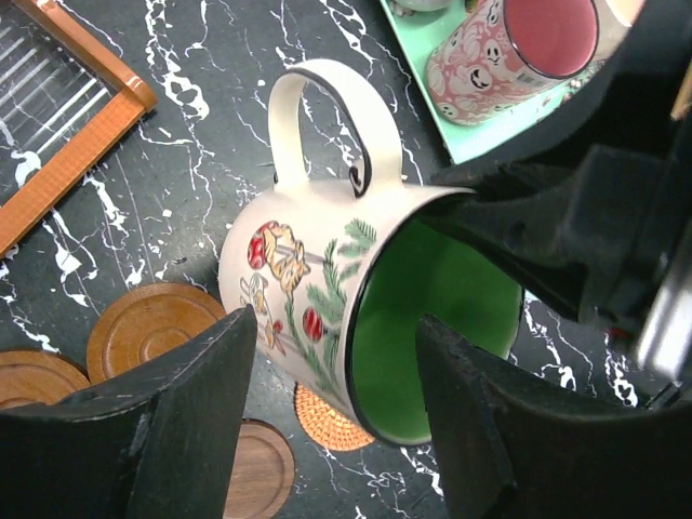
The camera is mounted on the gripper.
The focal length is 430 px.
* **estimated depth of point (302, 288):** 0.151 metres
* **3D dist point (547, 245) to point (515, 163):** 0.047 metres
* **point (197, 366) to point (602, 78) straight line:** 0.113 metres
